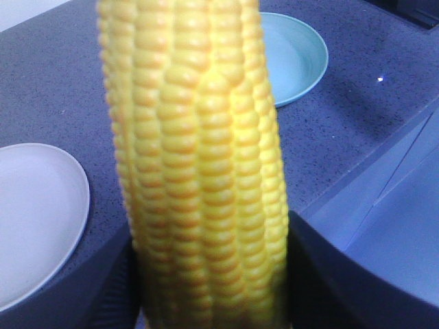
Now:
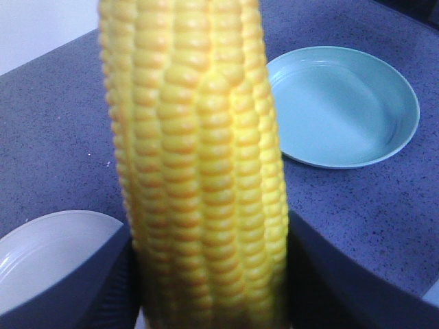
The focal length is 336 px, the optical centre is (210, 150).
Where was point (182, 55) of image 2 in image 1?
moved
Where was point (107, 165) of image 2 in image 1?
[61, 112]
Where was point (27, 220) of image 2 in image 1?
out of view
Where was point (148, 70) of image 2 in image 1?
moved
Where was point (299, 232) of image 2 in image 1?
on the gripper
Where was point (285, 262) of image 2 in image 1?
on the gripper
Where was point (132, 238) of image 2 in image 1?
on the gripper
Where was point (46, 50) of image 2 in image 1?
[17, 22]
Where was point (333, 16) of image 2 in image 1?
out of view
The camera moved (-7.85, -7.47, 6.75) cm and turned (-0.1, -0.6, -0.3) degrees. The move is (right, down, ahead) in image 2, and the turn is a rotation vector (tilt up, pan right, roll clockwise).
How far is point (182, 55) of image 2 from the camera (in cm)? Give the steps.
Match in image 1: it moved, so can't triangulate
Depth by eye ≈ 8.0 cm
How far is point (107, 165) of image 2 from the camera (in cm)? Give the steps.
Match in image 1: (61, 112)
Lens distortion: small
With the camera's turn undone = (61, 112) rotated by (0.1, 0.6, 0.3) degrees = (65, 111)
Disparity in y = 111 - 165 = -54 px
Pixels from centre = 111 - 150 = -39 px
Depth = (focal length · move down - pixels from centre · move ahead) / disparity = (336 · (-7.47) - (-39) · 6.75) / (-54) = (-2509.92 - (-263.25)) / (-54) = -2246.67 / (-54) = 41.6 cm
